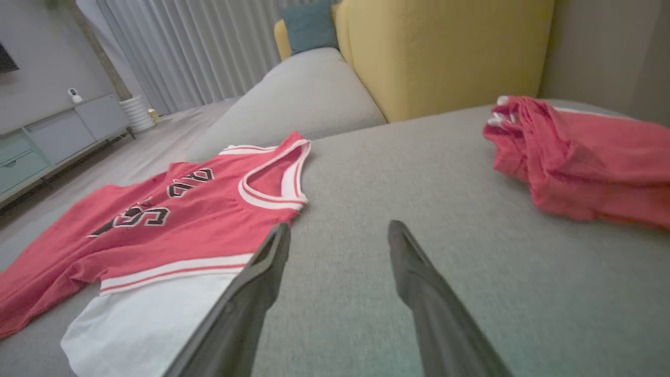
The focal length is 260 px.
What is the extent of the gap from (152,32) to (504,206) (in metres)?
4.280

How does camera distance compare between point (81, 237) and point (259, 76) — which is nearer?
point (81, 237)

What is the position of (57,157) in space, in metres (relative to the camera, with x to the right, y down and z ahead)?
(-2.190, -0.408, 1.934)

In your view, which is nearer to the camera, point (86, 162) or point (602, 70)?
point (602, 70)

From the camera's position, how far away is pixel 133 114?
2.830 metres

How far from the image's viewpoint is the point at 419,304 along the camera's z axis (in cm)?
7.8

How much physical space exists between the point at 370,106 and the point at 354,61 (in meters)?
0.757

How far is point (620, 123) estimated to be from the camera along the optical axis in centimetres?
23.4

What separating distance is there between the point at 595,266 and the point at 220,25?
3981mm

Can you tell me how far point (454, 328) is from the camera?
65 millimetres

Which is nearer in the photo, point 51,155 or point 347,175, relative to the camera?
point 347,175

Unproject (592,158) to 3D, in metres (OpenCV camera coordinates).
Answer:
(0.174, -0.035, 0.168)

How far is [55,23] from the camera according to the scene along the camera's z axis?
2312 mm

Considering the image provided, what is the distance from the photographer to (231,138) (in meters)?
0.668

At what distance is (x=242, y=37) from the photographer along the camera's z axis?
10.270 ft

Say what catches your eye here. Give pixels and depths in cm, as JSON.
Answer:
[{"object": "yellow backrest", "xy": [444, 47], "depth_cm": 48.0}, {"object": "jersey", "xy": [172, 220], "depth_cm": 28.9}]

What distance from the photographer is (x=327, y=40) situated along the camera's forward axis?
239.4 centimetres

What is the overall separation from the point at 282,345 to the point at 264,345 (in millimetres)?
13
